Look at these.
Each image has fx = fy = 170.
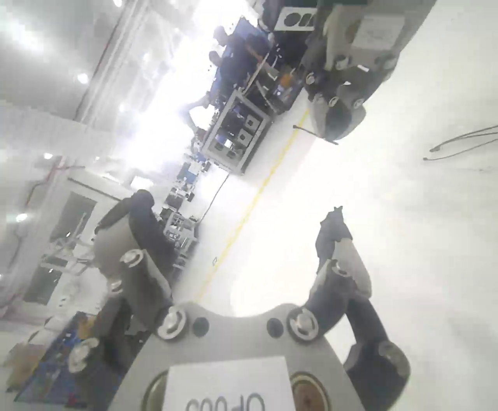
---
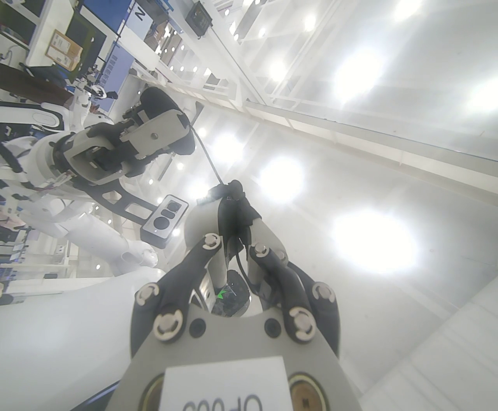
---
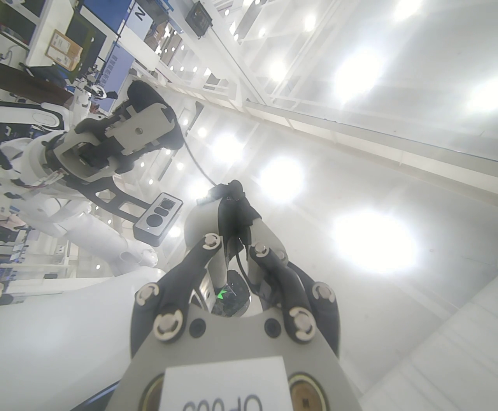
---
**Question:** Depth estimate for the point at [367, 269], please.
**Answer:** Estimated at 201.2 cm.

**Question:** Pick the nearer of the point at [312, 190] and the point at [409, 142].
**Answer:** The point at [409, 142].

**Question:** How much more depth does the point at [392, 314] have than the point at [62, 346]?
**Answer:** By about 151.7 cm.

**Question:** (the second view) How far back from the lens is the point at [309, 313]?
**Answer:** Maybe 6.6 cm.

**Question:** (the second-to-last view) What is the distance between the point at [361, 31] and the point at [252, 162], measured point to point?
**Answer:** Just about 258.7 cm.

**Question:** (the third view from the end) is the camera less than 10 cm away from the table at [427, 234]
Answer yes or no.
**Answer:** No.

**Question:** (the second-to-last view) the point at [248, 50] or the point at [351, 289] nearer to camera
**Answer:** The point at [351, 289], by the look of it.

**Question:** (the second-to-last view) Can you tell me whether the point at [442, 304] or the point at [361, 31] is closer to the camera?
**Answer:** The point at [442, 304] is closer.

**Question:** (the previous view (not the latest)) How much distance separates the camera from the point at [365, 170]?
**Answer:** It's about 241.2 cm away.

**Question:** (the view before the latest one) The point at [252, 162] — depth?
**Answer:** Its depth is about 384.5 cm.

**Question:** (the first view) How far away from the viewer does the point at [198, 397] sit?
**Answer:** Somewhere near 4.5 cm.

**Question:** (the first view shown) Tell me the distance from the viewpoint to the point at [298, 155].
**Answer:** 193.4 cm or so.

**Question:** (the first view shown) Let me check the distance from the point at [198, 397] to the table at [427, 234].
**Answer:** Roughly 31.8 cm.

